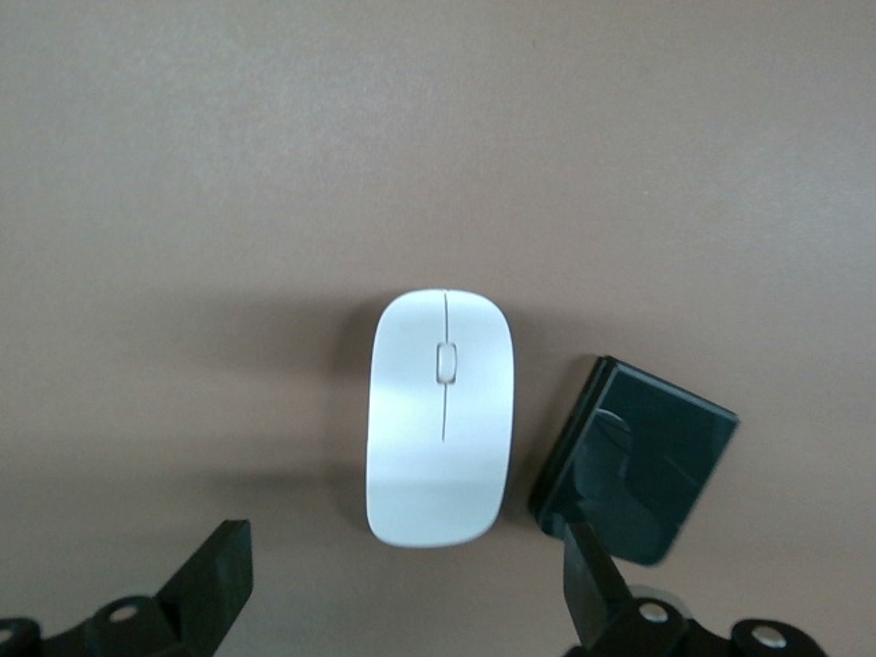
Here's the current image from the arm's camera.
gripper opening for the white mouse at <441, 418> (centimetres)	5.9
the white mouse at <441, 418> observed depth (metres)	0.212
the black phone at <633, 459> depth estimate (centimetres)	24.2
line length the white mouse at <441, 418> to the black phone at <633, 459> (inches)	3.7
